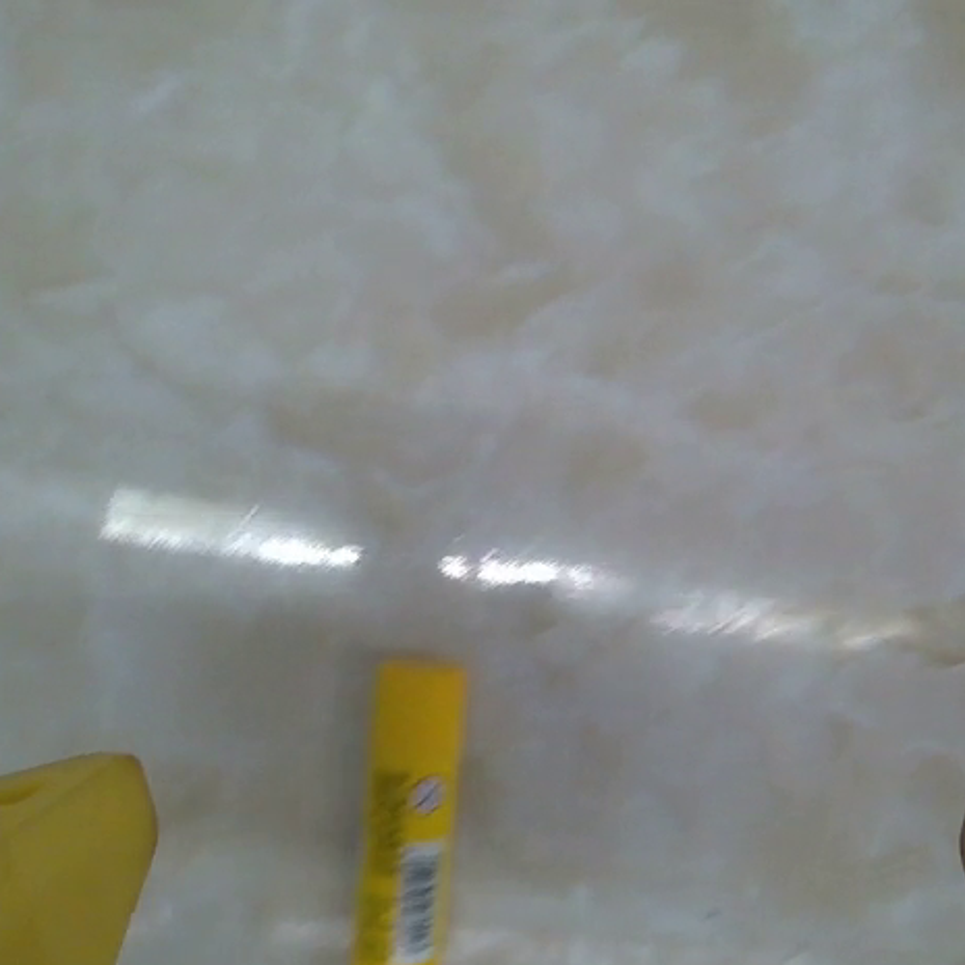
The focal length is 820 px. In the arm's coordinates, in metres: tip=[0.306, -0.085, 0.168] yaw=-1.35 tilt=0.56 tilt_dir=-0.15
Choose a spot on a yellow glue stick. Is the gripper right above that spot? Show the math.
Yellow glue stick: at (422, 694)
Where the gripper would land: (443, 649)
Gap right in the picture ≈ -0.007 m
Gap up in the picture ≈ -0.010 m
Picture right, in the arm's axes = (cos(yaw), sin(yaw)) = (cos(-1.35), sin(-1.35)) = (0.219, -0.976)
Picture up, in the arm's axes = (-sin(yaw), cos(yaw)) = (0.976, 0.219)
Move = gap right × picture right + gap up × picture up = -0.007 × (0.219, -0.976) + (-0.010) × (0.976, 0.219) = (-0.011, 0.005) m
New position = tip + move = (0.306, -0.085) + (-0.011, 0.005) = (0.295, -0.080) m
Length of the move = √((-0.011)² + 0.005²) = 0.012 m
Lined up (within 0.02 m)? 0.012 < 0.02, so yes
